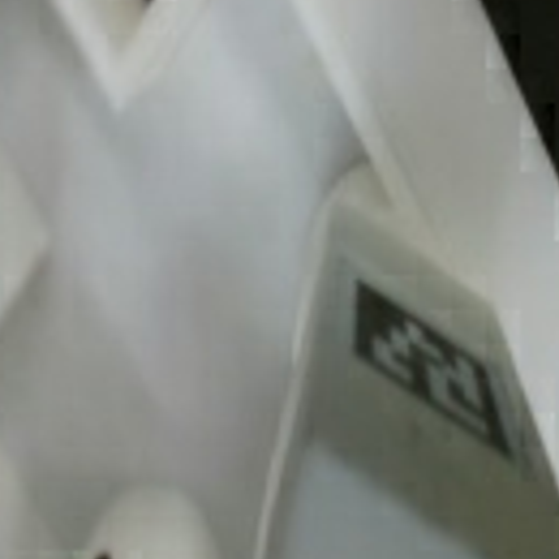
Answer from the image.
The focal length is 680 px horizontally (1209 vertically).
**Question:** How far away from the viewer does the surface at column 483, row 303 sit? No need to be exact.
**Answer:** 0.12 meters.

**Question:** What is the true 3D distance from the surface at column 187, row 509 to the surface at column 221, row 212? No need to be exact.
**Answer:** 0.04 meters.

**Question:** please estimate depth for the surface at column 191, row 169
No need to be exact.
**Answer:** 0.15 meters.

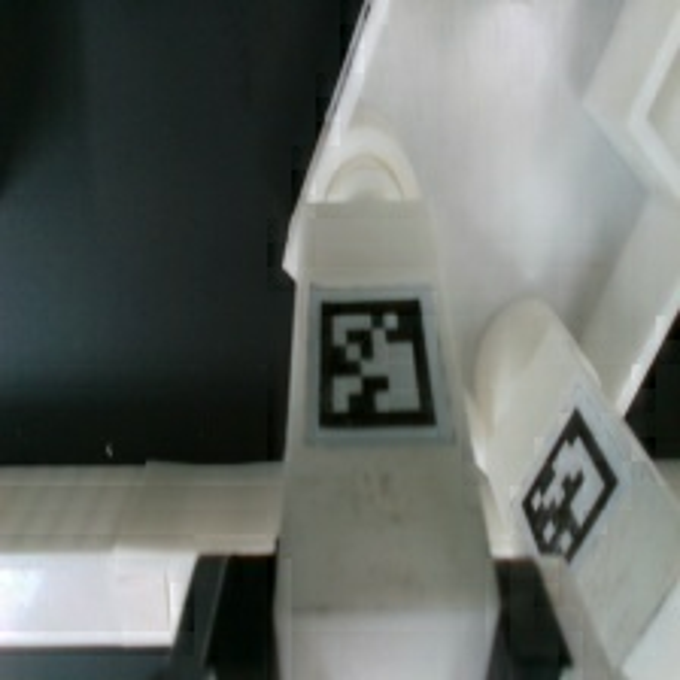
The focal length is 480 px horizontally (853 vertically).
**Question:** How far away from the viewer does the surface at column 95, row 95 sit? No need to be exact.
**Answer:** 0.15 meters.

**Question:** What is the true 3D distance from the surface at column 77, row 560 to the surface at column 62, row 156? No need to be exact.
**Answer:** 0.07 meters.

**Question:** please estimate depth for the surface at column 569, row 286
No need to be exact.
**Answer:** 0.17 meters.

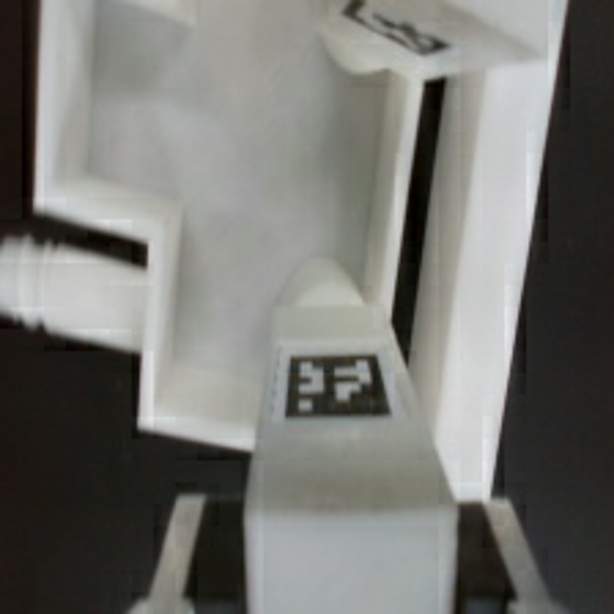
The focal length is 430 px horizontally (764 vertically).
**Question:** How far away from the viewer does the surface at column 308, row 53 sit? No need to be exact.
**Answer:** 0.14 meters.

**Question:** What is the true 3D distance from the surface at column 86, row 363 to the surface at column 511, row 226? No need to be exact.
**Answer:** 0.14 meters.

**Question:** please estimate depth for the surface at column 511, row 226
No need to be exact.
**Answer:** 0.13 meters.

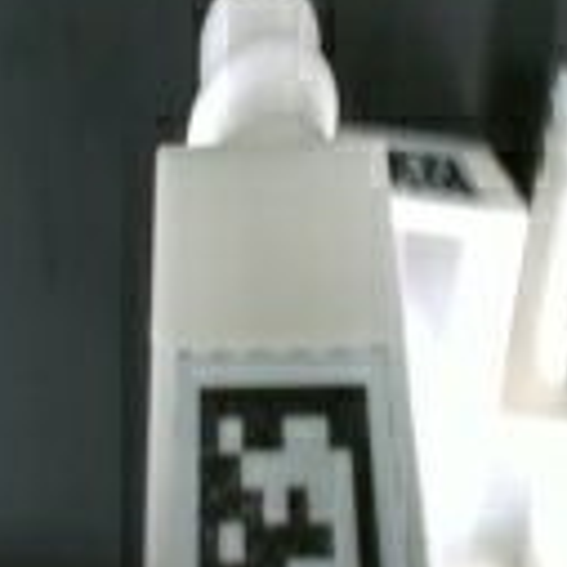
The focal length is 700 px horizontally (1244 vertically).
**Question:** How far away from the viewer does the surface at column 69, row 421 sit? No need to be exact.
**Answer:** 0.20 meters.

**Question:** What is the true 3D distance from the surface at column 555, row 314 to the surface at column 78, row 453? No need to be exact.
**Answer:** 0.13 meters.

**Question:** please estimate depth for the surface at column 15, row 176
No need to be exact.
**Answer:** 0.18 meters.

